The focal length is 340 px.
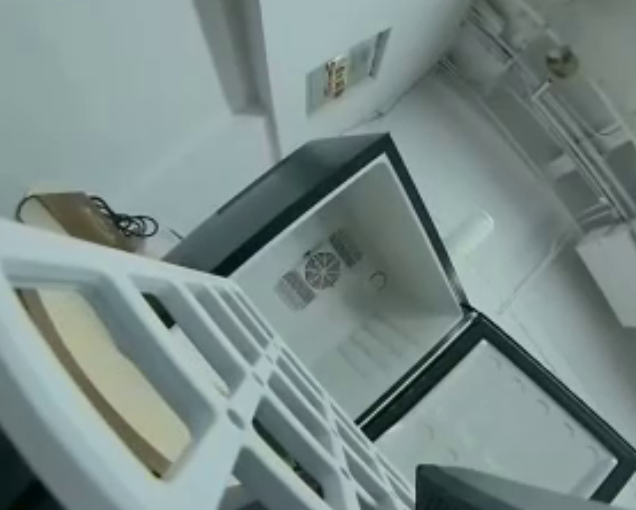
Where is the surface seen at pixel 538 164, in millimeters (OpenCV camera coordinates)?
(1664, -751, 2342)

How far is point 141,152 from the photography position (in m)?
1.35

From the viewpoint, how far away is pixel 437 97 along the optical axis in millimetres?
2473

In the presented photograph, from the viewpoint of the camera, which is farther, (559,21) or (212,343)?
(559,21)

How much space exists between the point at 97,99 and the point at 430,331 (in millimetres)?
1181

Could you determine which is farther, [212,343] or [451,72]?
[451,72]

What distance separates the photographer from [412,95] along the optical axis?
2474mm

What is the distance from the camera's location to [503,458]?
0.46 m

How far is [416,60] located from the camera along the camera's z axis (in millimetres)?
2140

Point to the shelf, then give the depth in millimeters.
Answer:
(182, 393), 67 millimeters

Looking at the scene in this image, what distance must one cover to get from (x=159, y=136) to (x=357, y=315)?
1.11 m

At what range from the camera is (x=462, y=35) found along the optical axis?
83.02 inches

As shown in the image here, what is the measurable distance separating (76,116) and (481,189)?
2.37m

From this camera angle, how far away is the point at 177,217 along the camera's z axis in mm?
1959

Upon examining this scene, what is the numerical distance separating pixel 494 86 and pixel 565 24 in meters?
0.77

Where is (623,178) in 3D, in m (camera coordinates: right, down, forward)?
(1.960, -0.580, 1.760)

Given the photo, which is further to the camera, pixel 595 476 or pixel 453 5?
pixel 453 5

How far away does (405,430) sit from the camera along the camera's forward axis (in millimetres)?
545
